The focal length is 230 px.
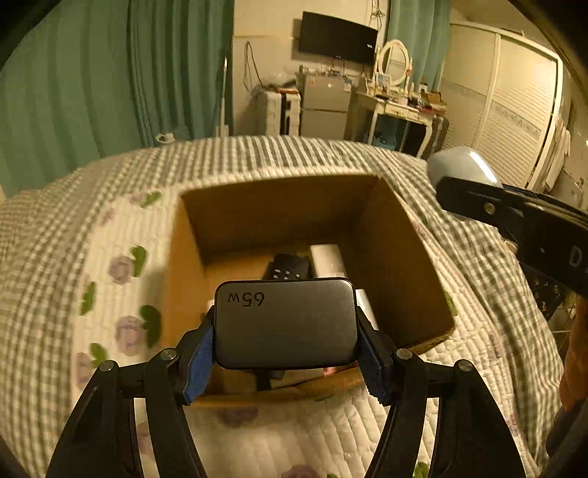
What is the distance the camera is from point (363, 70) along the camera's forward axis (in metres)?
1.573

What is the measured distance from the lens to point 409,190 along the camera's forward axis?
39.5 centimetres

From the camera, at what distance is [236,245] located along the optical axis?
0.926 ft

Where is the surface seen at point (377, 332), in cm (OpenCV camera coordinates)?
(4.0, 3.5, 8.8)

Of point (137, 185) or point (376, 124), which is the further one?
point (376, 124)

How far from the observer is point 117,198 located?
1.058 feet

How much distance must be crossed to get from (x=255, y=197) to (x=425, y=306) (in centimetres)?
19.9

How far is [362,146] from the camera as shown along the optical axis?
0.520m

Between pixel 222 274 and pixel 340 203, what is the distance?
16.6cm

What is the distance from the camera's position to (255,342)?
0.299ft

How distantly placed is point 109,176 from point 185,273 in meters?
0.376

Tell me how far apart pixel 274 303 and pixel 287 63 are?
2170 millimetres

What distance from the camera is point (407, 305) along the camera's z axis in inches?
8.02

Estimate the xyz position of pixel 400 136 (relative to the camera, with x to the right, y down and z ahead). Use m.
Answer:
(1.294, -1.286, 2.063)

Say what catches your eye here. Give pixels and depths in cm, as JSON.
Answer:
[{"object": "open cardboard box", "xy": [399, 254], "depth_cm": 21.5}, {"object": "black remote", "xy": [289, 267], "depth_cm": 25.8}, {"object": "white bottle", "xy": [327, 259], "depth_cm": 26.8}]

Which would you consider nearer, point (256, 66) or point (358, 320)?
point (358, 320)

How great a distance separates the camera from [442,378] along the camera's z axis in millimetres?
59
